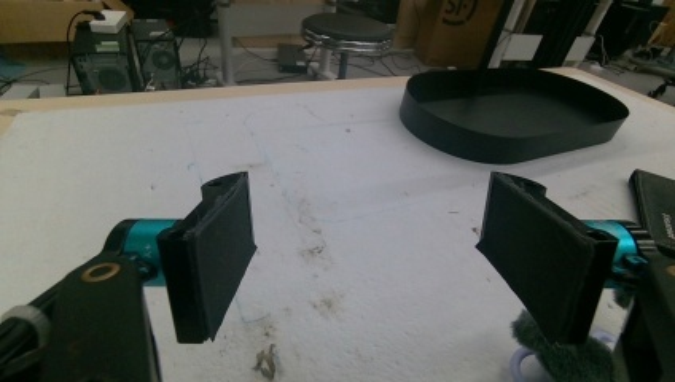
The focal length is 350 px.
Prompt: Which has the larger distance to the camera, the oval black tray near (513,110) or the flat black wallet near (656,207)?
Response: The more distant is the oval black tray.

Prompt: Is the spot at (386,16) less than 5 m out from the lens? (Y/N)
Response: Y

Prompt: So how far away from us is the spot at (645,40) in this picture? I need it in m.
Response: Around 3.192 m.

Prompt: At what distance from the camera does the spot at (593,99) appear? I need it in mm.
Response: It's about 452 mm away.

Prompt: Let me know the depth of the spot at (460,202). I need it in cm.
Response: Around 27.4 cm.

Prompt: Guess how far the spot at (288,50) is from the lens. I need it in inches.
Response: 89.8 in from the camera.

